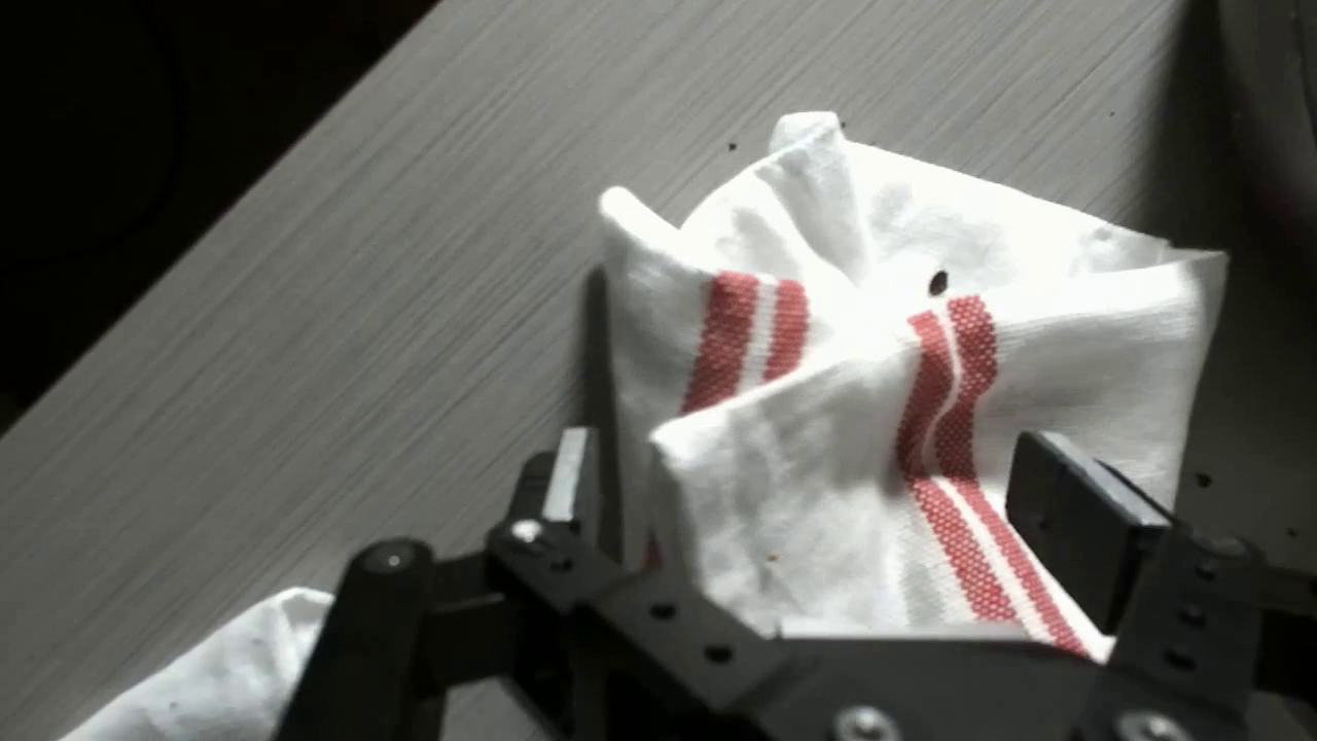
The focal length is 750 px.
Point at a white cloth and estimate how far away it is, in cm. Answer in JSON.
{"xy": [834, 392], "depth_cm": 17.7}
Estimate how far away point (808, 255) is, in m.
0.191
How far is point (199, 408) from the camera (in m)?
0.213
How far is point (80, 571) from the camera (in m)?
0.216
